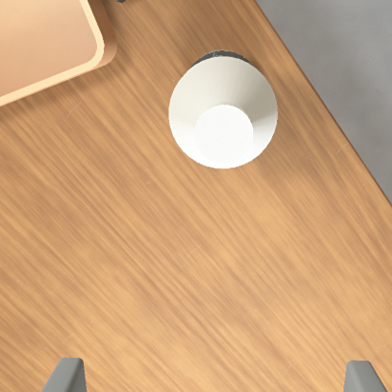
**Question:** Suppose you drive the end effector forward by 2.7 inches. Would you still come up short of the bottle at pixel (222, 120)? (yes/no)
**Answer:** yes

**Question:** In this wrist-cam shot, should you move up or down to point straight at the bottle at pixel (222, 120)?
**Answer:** up

